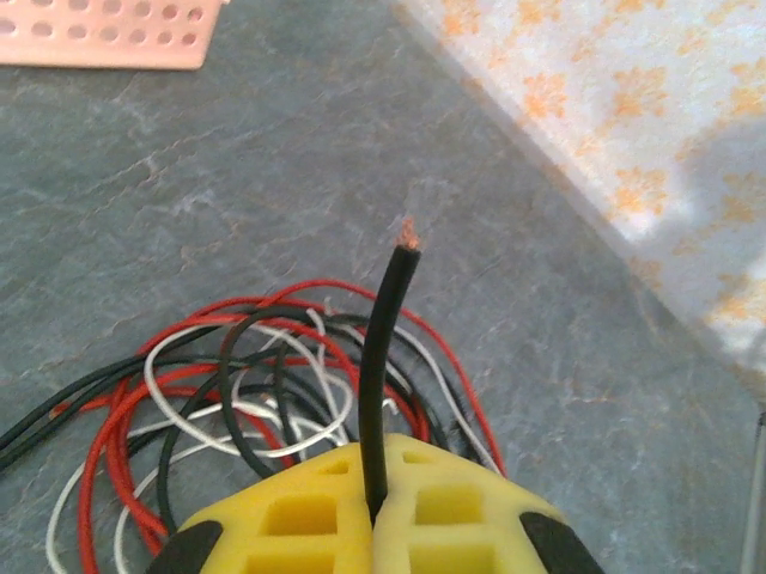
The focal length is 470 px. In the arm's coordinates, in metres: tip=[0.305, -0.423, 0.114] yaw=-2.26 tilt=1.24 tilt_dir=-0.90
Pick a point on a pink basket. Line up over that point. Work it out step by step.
Pink basket: at (165, 35)
Going straight down, the gripper lands at: (240, 558)
Gap right in the picture ≈ -0.101 m
Gap up in the picture ≈ 0.239 m
Picture right, in the arm's axes = (cos(yaw), sin(yaw)) = (cos(-2.26), sin(-2.26)) = (-0.636, -0.772)
Picture up, in the arm's axes = (-sin(yaw), cos(yaw)) = (0.772, -0.636)
Move = gap right * picture right + gap up * picture up = -0.101 * (-0.636, -0.772) + 0.239 * (0.772, -0.636) = (0.249, -0.074) m
Target = tip + move = (0.305, -0.423) + (0.249, -0.074) = (0.554, -0.497) m
Distance to move = sqrt(0.249^2 + (-0.074)^2) = 0.260 m
Lined up already (within 0.02 m)? 0.260 >= 0.02, so no
